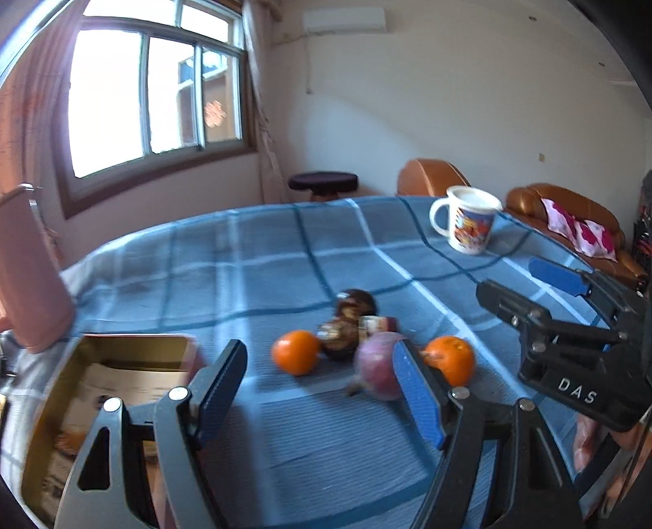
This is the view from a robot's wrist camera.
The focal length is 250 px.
Input: Could a hand that only just wraps around the mug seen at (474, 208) manage to wrap around the small orange seen at (295, 351)?
Output: Yes.
Input: Someone directly behind the camera, looking where it looks, wants to face the mug. Should they turn left or right?
Output: Right.
Input: Sorting objects by depth in ascending order, with depth measured from the camera, which comes last, the small orange seen at (295, 351) or the mug?
Output: The mug.
Input: Suppose a drawer is sized exactly for the small orange seen at (295, 351). Could the mug go in it?
Output: No.
Input: Calling sorted(objects, key=lambda o: o.y) on pixel coordinates with y pointing down, which is first, the mug or the small orange seen at (295, 351)?
Output: The mug.
Input: Would it be accurate to say the mug is farther from the camera than the small orange seen at (295, 351)?
Output: Yes.
